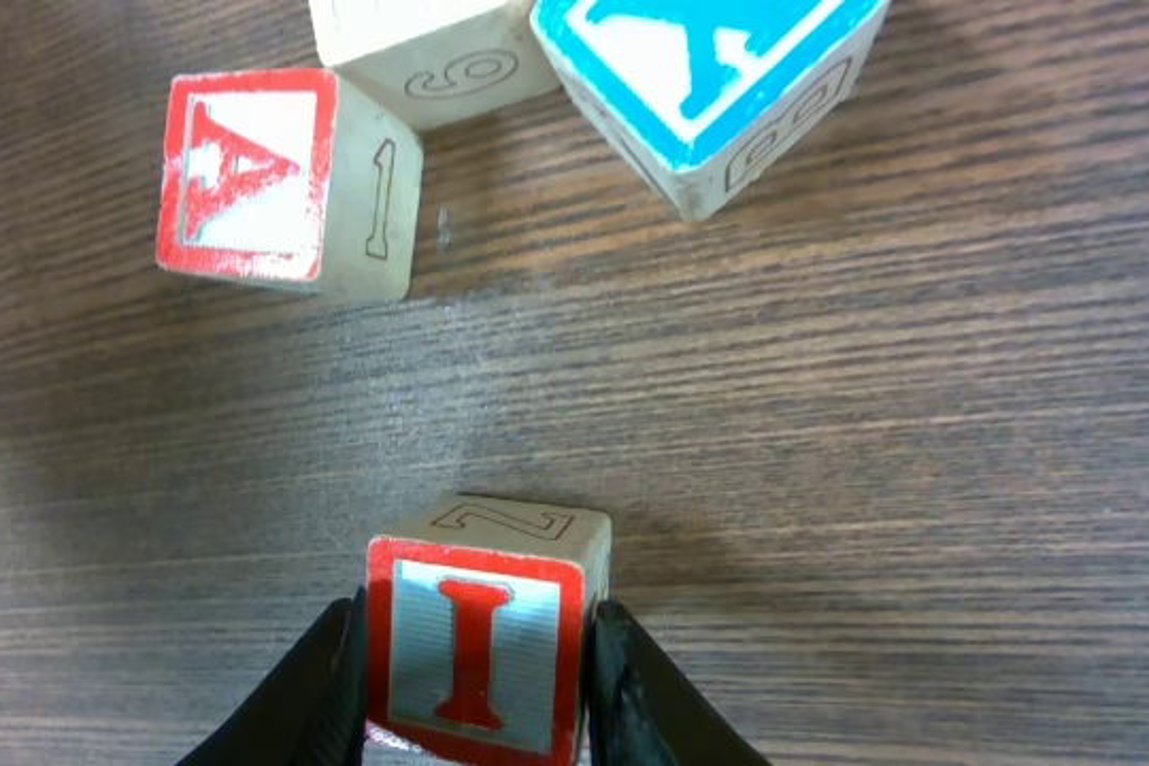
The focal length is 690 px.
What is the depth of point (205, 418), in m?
0.140
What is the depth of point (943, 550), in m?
0.097
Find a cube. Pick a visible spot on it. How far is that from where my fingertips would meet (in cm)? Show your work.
Where the fingertips would meet: pixel (479, 634), depth ≈ 9.5 cm
Cube: pixel (290, 188), depth ≈ 9.7 cm
Forward = object depth − fingertip depth = 9.7 − 9.5 = 0.2 cm
Right of the fingertips ≈ -2.7 cm
Down from the fingertips ≈ -6.2 cm
Distance = √(forward² + right² + down²) = √(0.2² + (-2.7)² + (-6.2)²) = 6.8 cm
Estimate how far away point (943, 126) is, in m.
0.096
